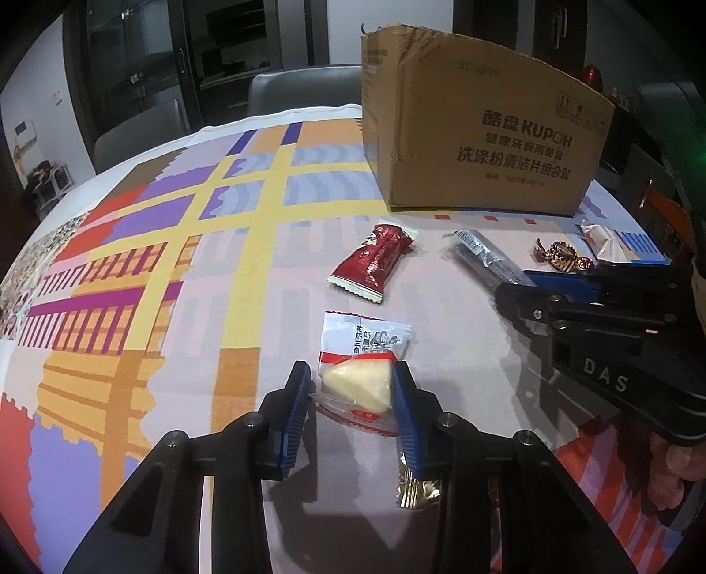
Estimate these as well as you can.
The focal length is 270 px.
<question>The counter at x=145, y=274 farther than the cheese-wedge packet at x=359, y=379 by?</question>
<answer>6.9 cm</answer>
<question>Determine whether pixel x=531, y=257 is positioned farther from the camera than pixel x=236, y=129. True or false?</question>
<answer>False</answer>
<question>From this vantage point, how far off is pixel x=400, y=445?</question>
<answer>11.0 cm</answer>
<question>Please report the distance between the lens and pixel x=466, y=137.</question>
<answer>16.2 cm</answer>
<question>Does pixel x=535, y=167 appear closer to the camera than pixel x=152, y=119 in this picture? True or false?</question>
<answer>True</answer>
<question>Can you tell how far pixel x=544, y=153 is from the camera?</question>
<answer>16.5 cm</answer>
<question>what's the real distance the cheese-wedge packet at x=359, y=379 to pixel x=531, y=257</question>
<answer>17.4 cm</answer>
